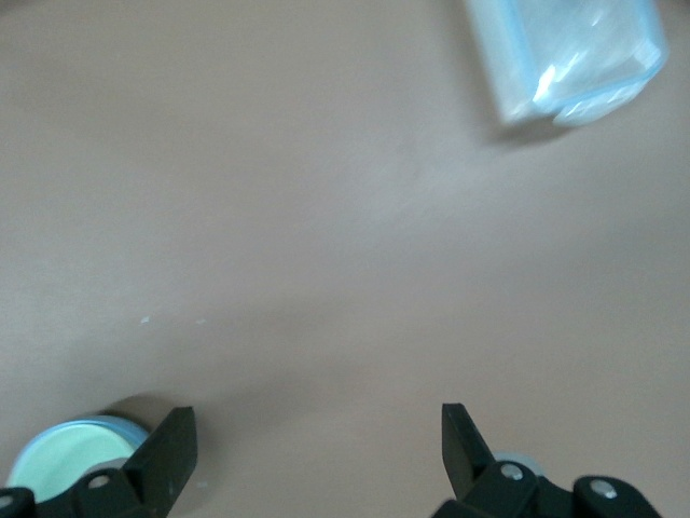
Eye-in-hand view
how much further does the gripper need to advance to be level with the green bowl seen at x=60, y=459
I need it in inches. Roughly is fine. 8 in
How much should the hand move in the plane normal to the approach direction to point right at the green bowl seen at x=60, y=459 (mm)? Left: 260 mm, down: 154 mm
